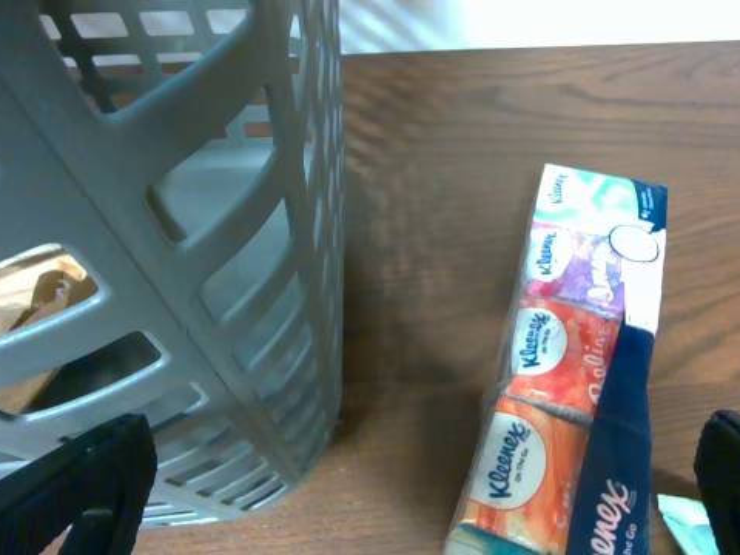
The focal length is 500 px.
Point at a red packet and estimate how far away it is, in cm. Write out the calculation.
Pixel: (561, 336)
Edge pixels: (512, 343), (606, 367)
Size in pixels = √((606 - 512)² + (367 - 343)²) = 97 px
Real size ≈ 4.2 cm
Depth = focal length × real size / size in pixels = 500 × 4.2 / 97 = 21.6 cm
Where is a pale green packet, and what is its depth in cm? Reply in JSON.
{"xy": [685, 514], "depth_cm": 21.2}
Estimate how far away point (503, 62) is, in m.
0.472
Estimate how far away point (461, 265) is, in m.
0.327
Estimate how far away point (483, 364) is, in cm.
28.5
